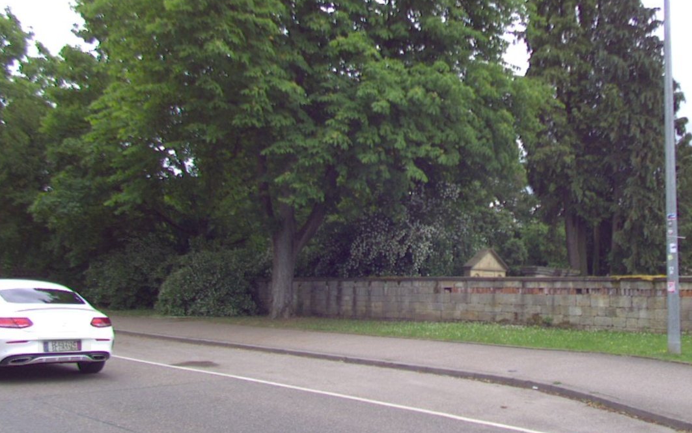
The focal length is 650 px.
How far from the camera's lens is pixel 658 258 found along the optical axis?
83.7 ft

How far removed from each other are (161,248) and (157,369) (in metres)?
21.1

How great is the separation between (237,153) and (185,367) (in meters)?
13.6

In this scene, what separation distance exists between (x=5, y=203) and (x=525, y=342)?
27.2 metres

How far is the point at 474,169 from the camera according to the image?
69.7ft

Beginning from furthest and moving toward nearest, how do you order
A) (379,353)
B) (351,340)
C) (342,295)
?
(342,295), (351,340), (379,353)

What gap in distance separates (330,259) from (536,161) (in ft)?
30.8

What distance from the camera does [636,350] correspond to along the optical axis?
11923 mm

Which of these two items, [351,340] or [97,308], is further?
[351,340]

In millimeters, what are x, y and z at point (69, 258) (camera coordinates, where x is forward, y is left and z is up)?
(28775, 11448, -1746)

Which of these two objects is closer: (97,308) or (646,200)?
(97,308)

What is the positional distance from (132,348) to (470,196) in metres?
17.1

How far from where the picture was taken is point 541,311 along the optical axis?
52.9 ft

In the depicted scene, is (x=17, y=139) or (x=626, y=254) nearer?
(x=626, y=254)

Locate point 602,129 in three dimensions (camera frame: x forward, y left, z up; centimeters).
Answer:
(2493, -1016, 338)

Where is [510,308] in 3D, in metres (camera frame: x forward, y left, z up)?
(16.78, -4.37, -2.38)

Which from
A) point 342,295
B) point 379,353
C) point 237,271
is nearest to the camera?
point 379,353

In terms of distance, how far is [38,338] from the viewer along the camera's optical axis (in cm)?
845

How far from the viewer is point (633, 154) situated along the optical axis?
24995mm

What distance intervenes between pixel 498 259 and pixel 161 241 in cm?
1667

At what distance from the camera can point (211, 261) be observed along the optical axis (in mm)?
24519

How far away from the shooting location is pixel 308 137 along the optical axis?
18176 mm

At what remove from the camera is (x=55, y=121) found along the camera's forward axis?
2851 cm
